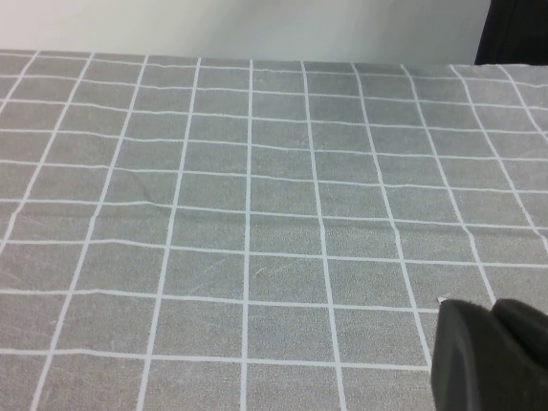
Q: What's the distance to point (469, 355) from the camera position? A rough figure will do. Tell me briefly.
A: 9 centimetres, roughly.
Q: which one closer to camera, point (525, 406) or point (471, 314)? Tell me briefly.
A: Point (525, 406), it seems.
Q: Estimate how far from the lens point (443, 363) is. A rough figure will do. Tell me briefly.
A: Estimated at 11 centimetres.
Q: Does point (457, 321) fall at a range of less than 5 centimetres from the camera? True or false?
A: False
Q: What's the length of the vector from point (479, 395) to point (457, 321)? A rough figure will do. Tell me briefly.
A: Close to 3 centimetres.
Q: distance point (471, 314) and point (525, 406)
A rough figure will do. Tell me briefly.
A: It comes to 3 centimetres.
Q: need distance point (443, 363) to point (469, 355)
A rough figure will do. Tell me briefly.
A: I'd say 2 centimetres.
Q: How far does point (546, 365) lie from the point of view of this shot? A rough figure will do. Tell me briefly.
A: Estimated at 9 centimetres.
